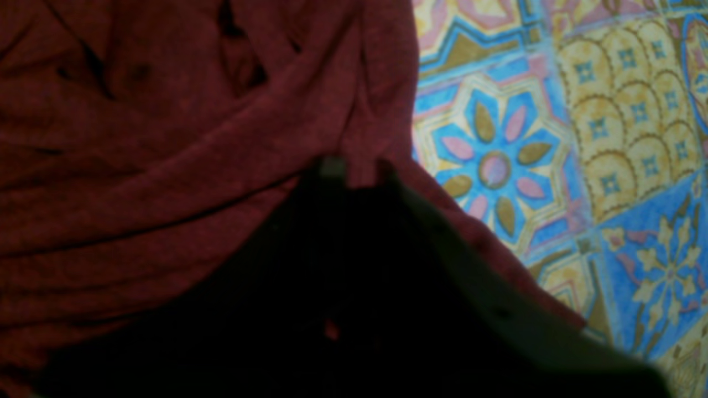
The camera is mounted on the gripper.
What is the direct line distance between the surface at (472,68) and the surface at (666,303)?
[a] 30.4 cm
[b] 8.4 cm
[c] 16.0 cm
[c] 16.0 cm
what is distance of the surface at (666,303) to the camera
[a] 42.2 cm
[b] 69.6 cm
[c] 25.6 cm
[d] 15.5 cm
[d] 15.5 cm
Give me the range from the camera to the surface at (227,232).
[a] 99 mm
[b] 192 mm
[a] 99 mm
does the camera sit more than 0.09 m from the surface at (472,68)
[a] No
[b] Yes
[b] Yes
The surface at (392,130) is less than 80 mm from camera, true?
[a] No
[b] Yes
[a] No
